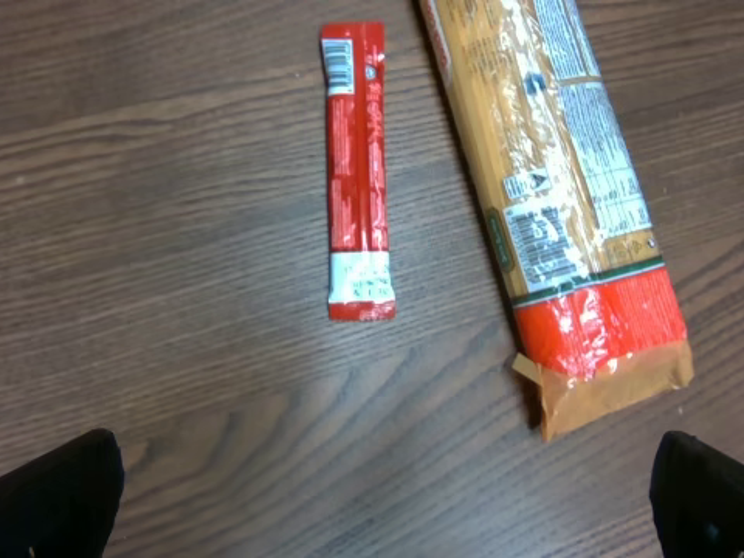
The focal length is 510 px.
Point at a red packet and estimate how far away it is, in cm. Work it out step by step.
Pixel: (363, 296)
Edge pixels: (329, 172), (385, 170)
Size in pixels = sqrt((385 - 329)^2 + (172 - 170)^2) = 56 px
Physical size: about 2.8 cm
Depth = focal length * physical size / size in pixels = 510 * 2.8 / 56 = 25.5 cm
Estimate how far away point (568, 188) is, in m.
0.25
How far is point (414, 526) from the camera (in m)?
0.25
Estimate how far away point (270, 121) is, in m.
0.26
